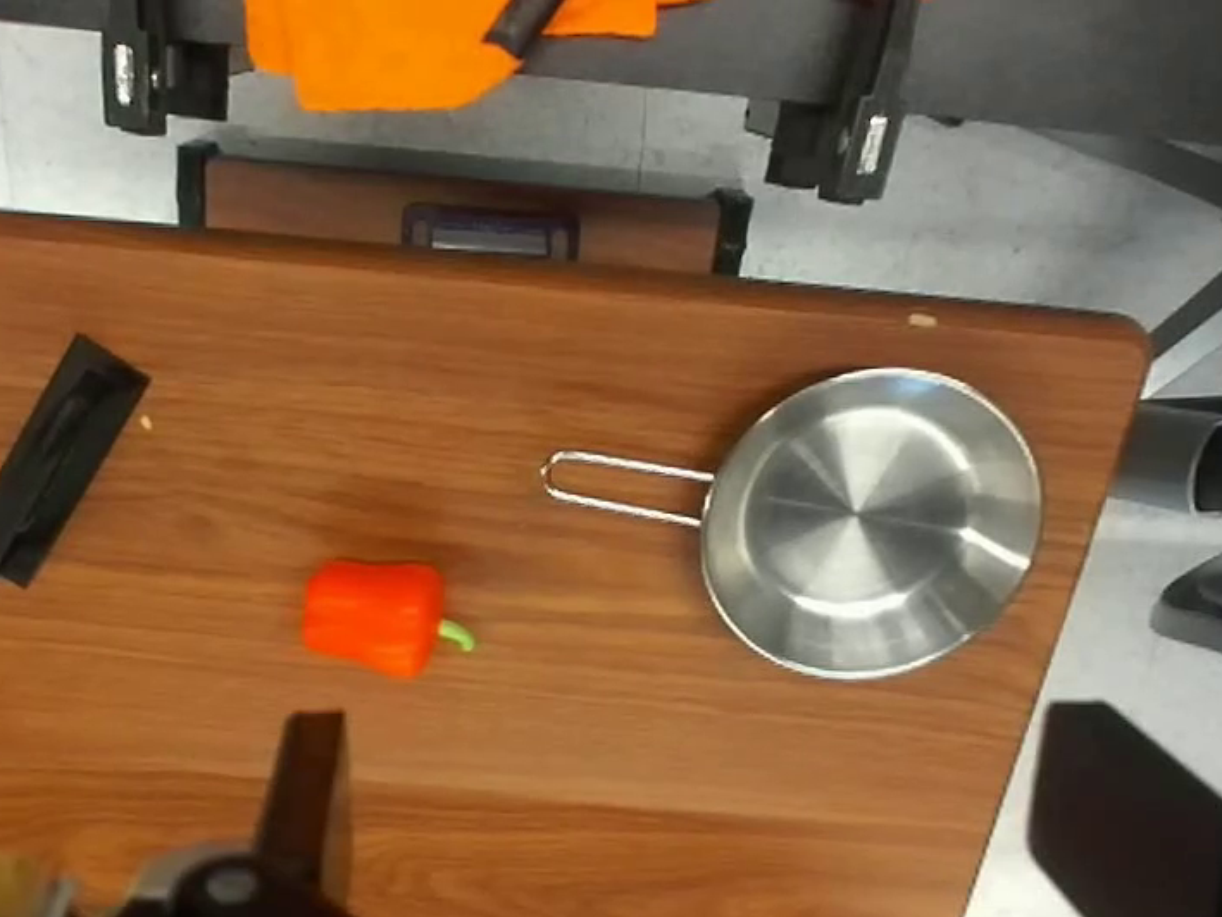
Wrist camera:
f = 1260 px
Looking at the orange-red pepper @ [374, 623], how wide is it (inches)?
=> About 2.5 inches.
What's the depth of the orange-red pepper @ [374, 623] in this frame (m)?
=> About 0.528 metres.
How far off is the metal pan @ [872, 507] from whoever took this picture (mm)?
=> About 528 millimetres.
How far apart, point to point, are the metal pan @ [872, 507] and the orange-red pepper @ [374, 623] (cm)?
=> About 21.3 centimetres.
